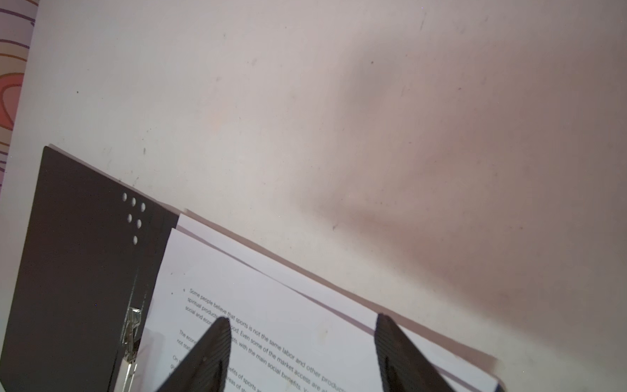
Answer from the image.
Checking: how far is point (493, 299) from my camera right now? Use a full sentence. From where the picture was taken, point (493, 299) is about 0.111 m away.
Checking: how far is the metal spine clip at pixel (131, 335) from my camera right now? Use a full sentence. From where the picture was taken, the metal spine clip at pixel (131, 335) is about 0.202 m away.
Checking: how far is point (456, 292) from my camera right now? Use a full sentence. From where the picture was taken, point (456, 292) is about 0.116 m away.
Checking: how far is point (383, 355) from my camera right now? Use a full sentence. From where the picture was taken, point (383, 355) is about 0.086 m away.
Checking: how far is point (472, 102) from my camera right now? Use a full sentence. From where the picture was taken, point (472, 102) is about 0.119 m away.
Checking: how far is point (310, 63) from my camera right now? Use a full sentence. From where the picture was taken, point (310, 63) is about 0.154 m away.
